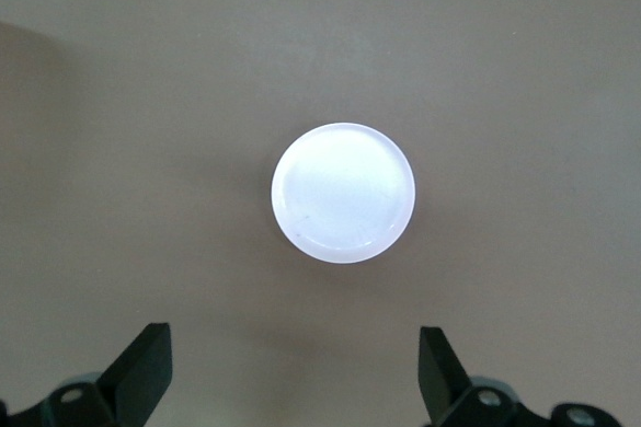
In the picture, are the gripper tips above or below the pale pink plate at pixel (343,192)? below
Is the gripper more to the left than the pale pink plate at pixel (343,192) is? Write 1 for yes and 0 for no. 1
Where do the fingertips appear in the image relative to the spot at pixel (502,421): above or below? above
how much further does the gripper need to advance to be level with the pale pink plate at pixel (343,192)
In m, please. 0.402
